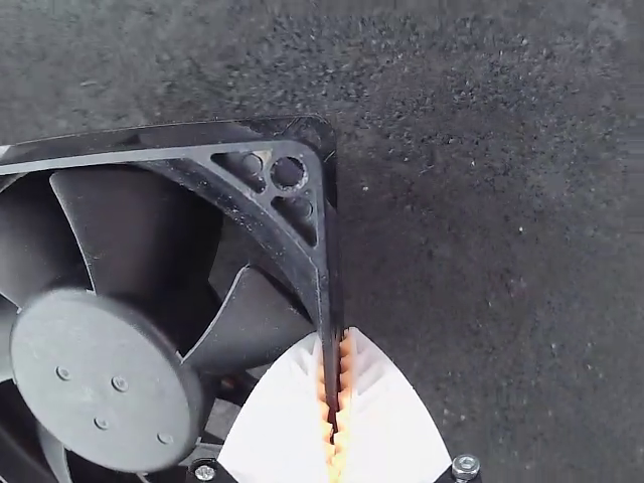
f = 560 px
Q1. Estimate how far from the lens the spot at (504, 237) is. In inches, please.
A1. about 5.9 in

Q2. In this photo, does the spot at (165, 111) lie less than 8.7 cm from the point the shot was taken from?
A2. no

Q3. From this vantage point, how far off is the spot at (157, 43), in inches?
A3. about 5.5 in

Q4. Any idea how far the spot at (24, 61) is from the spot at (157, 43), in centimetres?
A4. about 5.3 cm

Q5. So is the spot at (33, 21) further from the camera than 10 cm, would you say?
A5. yes

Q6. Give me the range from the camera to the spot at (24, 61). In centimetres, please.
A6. about 14.6 cm

